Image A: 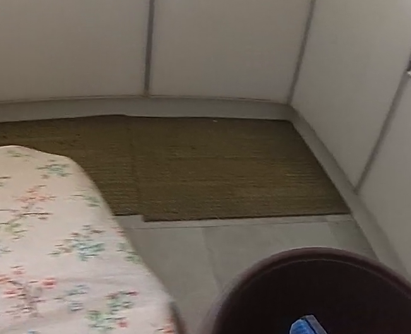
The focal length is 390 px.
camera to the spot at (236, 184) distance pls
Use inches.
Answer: 35.0 in
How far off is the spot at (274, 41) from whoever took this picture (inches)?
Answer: 38.0 in
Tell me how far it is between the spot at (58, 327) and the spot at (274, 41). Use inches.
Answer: 34.6 in
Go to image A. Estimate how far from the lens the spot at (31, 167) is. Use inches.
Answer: 17.3 in
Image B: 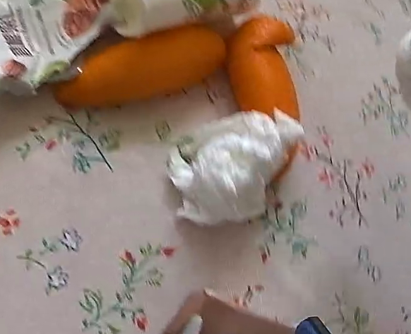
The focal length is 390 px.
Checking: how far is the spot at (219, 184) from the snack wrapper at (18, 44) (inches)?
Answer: 4.9 in
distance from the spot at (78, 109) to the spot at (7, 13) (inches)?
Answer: 2.8 in
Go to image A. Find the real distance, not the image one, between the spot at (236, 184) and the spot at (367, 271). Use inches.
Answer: 21.5 in
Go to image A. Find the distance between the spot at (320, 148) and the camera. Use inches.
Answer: 39.8 in
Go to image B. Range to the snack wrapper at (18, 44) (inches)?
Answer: 7.0 in
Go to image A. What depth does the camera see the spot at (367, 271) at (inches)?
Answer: 14.0 in
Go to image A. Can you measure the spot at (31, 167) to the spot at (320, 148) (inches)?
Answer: 30.5 in
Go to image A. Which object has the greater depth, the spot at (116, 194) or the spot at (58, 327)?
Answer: the spot at (116, 194)
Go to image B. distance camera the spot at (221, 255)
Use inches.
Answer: 7.1 in
